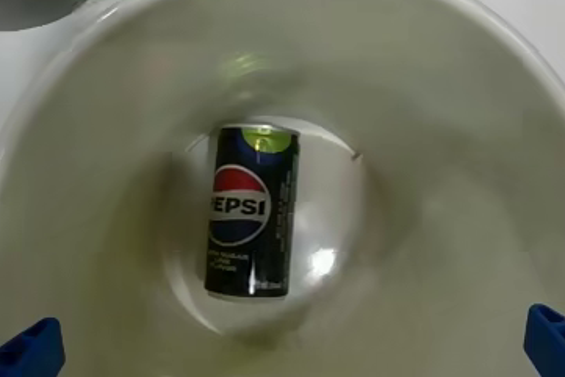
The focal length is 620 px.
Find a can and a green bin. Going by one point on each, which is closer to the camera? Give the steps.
Can: at (251, 213), depth ≈ 35.7 cm
Green bin: at (440, 107), depth ≈ 27.2 cm
Depths: 27.2 < 35.7
Closer to the camera: green bin
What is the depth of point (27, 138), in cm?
18.9
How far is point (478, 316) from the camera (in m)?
0.274
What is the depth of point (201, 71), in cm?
28.0
